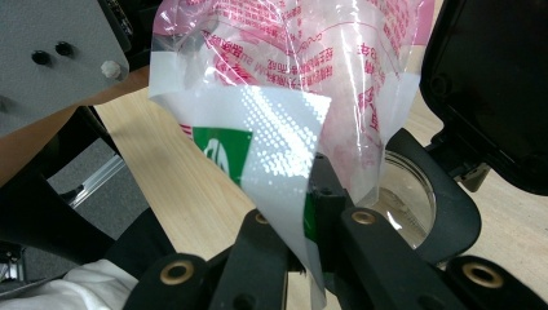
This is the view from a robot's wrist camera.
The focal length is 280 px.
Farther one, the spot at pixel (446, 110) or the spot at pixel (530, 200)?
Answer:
spot at pixel (530, 200)
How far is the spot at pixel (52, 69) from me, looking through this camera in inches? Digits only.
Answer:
3.3
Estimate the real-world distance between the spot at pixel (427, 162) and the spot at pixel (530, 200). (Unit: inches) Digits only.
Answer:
4.2
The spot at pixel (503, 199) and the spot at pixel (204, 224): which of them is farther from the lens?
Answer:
spot at pixel (204, 224)
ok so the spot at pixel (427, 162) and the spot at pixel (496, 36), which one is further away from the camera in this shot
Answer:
spot at pixel (427, 162)
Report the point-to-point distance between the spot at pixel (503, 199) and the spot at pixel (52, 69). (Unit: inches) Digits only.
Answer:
9.7
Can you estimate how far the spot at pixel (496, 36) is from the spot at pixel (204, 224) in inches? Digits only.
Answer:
9.1
